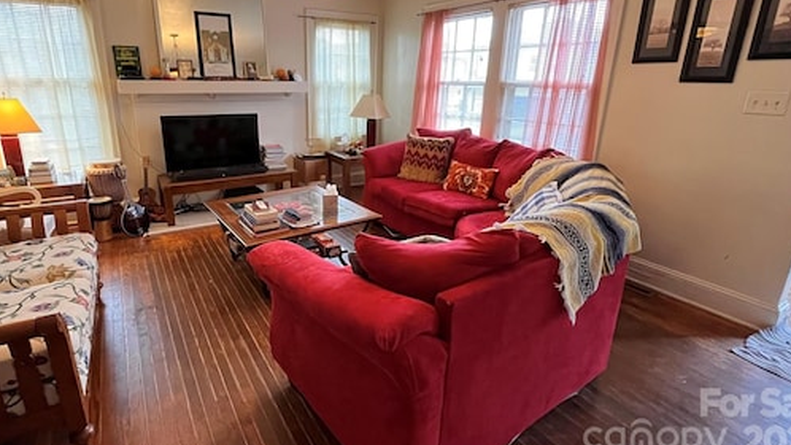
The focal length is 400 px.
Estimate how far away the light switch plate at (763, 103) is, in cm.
218.6
